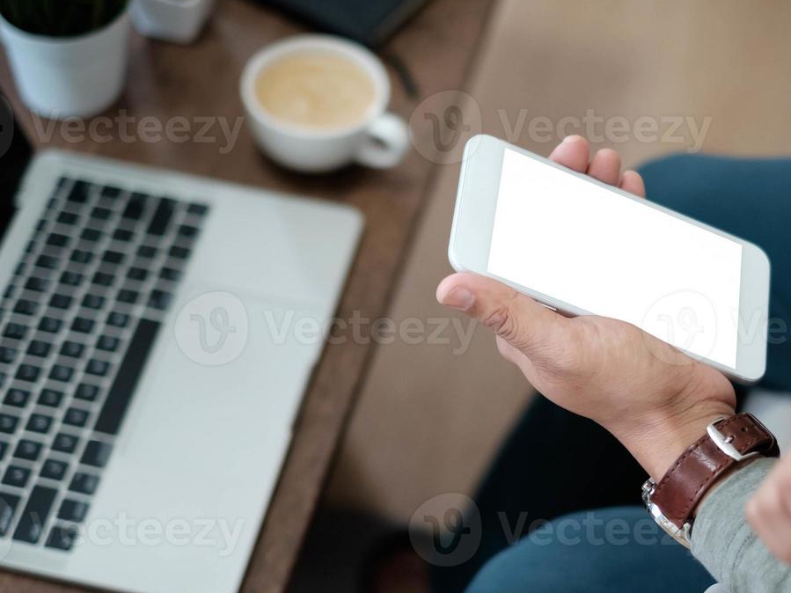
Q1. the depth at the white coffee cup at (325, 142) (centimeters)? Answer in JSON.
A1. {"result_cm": 83.2}

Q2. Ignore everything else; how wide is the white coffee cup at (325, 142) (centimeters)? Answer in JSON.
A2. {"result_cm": 8.4}

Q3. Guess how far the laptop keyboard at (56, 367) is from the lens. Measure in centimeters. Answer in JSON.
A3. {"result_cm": 77.5}

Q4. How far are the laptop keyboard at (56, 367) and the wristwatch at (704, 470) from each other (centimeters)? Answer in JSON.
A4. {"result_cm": 36.4}

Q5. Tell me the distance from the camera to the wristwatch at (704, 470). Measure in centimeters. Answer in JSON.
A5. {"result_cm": 69.7}

